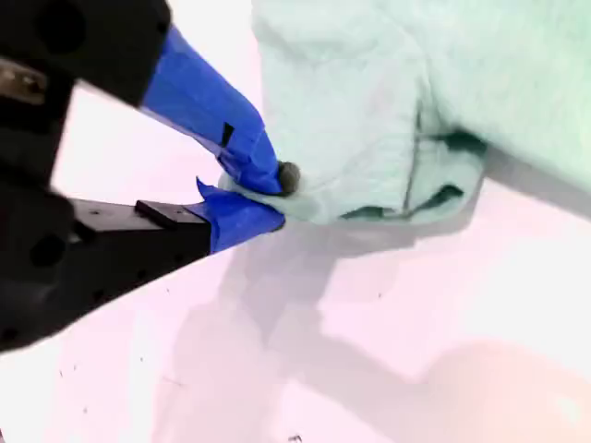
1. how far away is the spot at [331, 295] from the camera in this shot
130 mm
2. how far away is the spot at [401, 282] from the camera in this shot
119 mm
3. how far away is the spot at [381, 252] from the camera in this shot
124 mm
